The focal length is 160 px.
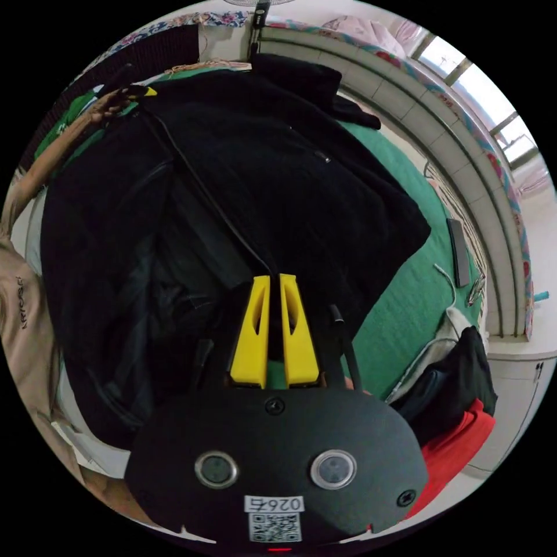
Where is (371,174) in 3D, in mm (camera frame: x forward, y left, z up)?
(216, -154, 180)

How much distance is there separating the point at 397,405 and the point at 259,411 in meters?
0.31

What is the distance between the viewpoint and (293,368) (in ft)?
0.21

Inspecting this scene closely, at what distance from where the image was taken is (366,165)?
0.727ft

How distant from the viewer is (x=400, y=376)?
0.717ft

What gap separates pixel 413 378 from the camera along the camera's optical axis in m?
0.21

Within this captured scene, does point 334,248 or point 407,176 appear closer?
point 334,248

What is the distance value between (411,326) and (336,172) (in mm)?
292

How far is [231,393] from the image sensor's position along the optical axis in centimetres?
4.8

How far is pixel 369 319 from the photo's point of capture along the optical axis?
0.22m

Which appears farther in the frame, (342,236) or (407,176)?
(407,176)

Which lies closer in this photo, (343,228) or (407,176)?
(343,228)

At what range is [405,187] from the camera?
273 millimetres

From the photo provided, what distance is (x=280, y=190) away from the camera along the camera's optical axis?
0.651 feet

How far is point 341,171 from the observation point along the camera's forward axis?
0.21m

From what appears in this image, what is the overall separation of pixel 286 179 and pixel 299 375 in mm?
227

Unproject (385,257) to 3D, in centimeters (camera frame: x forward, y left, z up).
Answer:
(21.0, -15.4, 3.6)

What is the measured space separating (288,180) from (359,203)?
10.8 cm

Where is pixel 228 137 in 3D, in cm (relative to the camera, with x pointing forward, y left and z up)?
(19.5, 8.5, 23.3)

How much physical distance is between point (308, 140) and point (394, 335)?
360 millimetres

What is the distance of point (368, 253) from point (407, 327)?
160 mm
